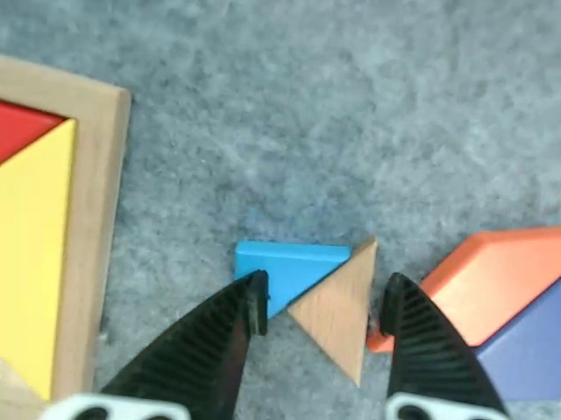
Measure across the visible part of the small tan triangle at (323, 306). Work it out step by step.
Actual size: about 2.2 cm
Edge pixels: (293, 303), (367, 312)
Apparent size = sqrt((367 - 293)^2 + (312 - 303)^2) = 75 px
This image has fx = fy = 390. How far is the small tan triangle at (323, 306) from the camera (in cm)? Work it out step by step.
Depth = focal length * actual size / apparent size = 390 * 2.2 / 75 = 11.4 cm
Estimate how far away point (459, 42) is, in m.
0.103
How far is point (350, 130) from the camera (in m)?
0.111
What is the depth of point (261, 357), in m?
0.136
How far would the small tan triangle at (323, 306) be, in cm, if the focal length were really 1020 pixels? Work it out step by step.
Depth = focal length * actual size / apparent size = 1020 * 2.2 / 75 = 29.9 cm
